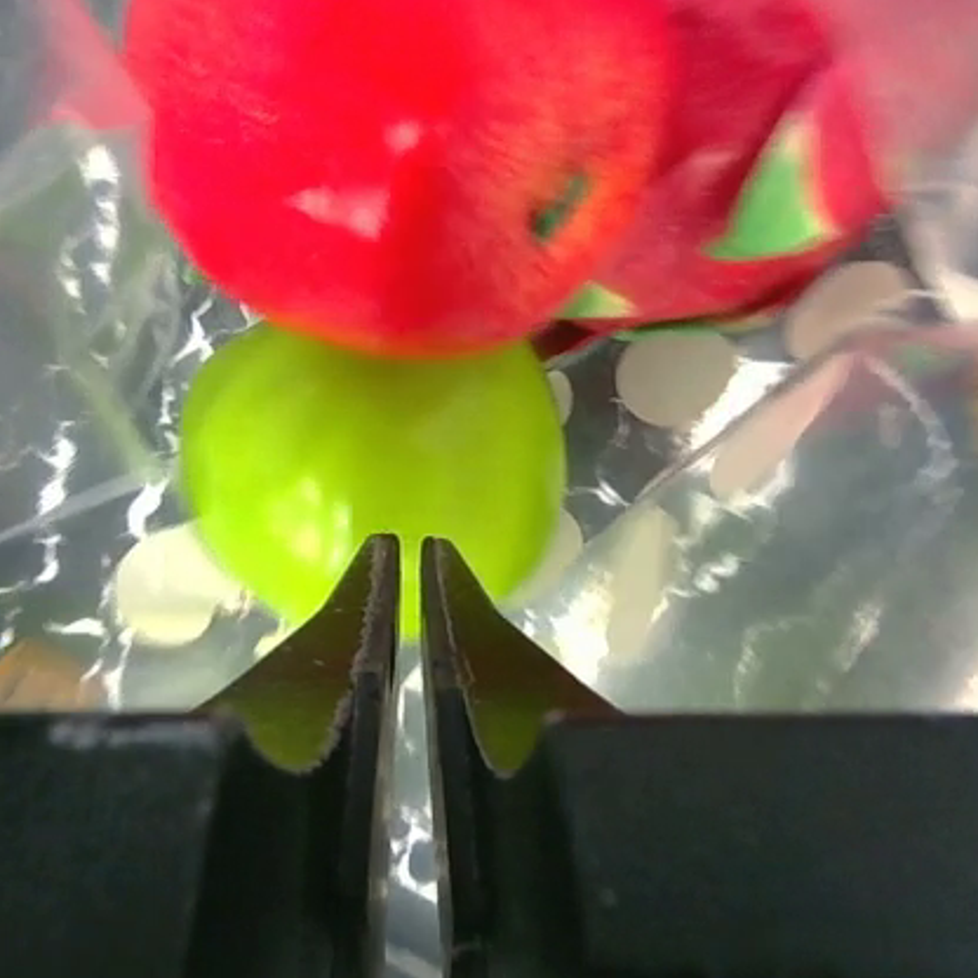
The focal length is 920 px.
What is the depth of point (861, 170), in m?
0.16
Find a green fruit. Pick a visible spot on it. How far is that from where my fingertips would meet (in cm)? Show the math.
Where the fingertips would meet: at (407, 560), depth ≈ 14.9 cm
Green fruit: at (318, 447), depth ≈ 16.8 cm
Forward = object depth - fingertip depth = 16.8 - 14.9 = 1.9 cm
Right of the fingertips ≈ -1.6 cm
Down from the fingertips ≈ -1.8 cm
Total distance = √(forward² + right² + down²) = √(1.9² + (-1.6)² + (-1.8)²) = 3.1 cm
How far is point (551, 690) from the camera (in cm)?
8.6
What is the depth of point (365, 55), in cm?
10.8
